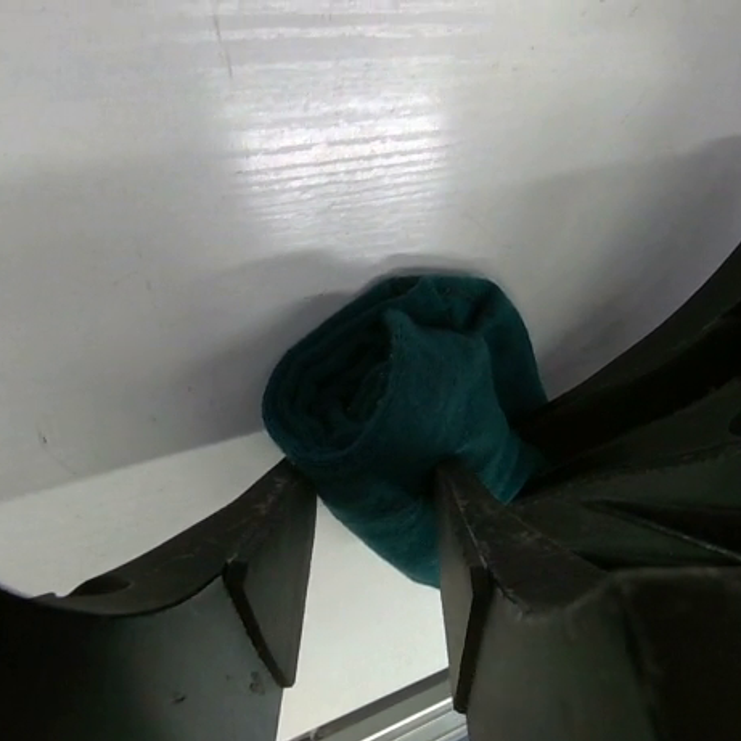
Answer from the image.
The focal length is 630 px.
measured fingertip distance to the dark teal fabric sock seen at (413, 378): 0.025 metres
